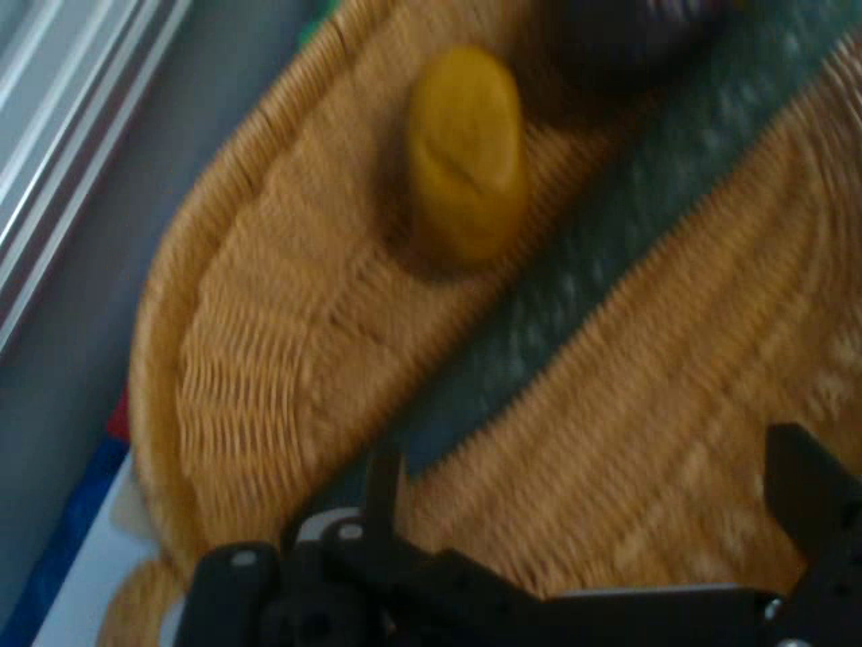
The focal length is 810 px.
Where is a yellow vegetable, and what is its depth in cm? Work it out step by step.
Location: (465, 150)
Edge pixels: (453, 49), (480, 270)
Span in pixels = √((480 - 453)² + (270 - 49)²) = 223 px
Real span ≈ 9.1 cm
Distance from the camera = focal length × real span / span in pixels = 810 × 9.1 / 223 = 33.1 cm
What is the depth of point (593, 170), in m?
0.37
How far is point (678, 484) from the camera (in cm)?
33.6
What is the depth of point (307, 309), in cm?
35.3
